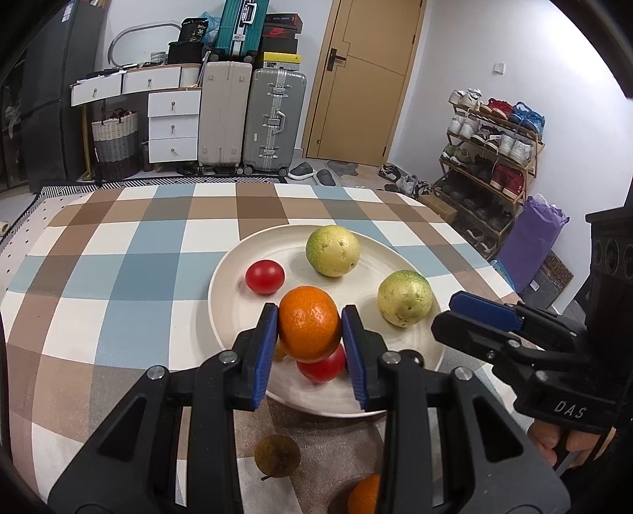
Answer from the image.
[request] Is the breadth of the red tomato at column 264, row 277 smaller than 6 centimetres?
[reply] Yes.
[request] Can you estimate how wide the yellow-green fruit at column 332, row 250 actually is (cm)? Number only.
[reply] 5.3
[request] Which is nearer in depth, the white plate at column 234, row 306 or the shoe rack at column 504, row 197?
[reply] white plate
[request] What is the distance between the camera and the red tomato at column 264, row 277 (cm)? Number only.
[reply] 21.0
